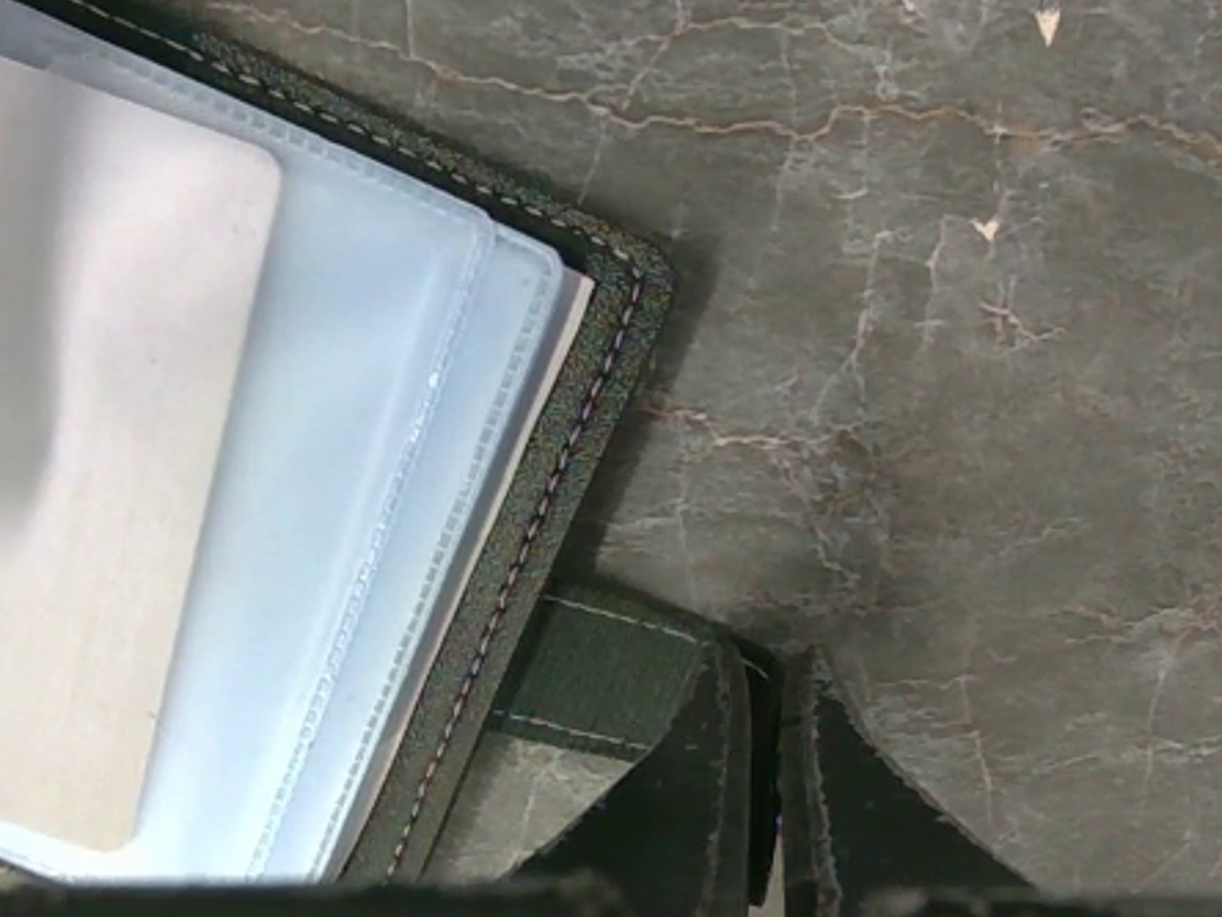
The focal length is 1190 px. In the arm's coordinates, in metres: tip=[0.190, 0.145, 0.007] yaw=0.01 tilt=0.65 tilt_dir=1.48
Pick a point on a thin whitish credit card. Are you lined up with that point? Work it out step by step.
Thin whitish credit card: at (31, 229)
Where the gripper would land if it went straight down: (768, 654)
Gap right in the picture ~ -0.079 m
Gap up in the picture ~ 0.054 m
Picture right, in the arm's axes = (cos(yaw), sin(yaw)) = (cos(0.01), sin(0.01)) = (1.000, 0.010)
Picture up, in the arm's axes = (-sin(yaw), cos(yaw)) = (-0.010, 1.000)
Move = gap right * picture right + gap up * picture up = -0.079 * (1.000, 0.010) + 0.054 * (-0.010, 1.000) = (-0.080, 0.053) m
New position = tip + move = (0.190, 0.145) + (-0.080, 0.053) = (0.110, 0.198) m
Distance to move = sqrt((-0.080)**2 + 0.053**2) = 0.096 m
Lined up (within 0.02 m)? 0.096 >= 0.02, so no
